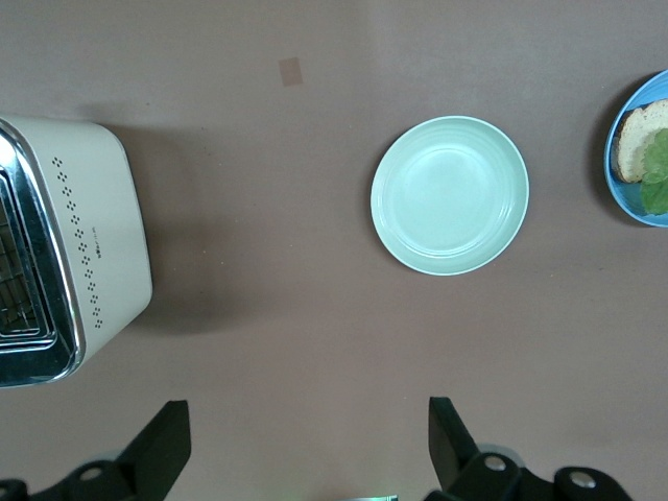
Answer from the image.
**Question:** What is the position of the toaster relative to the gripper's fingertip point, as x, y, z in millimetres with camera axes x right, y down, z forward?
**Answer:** (-230, -50, 205)

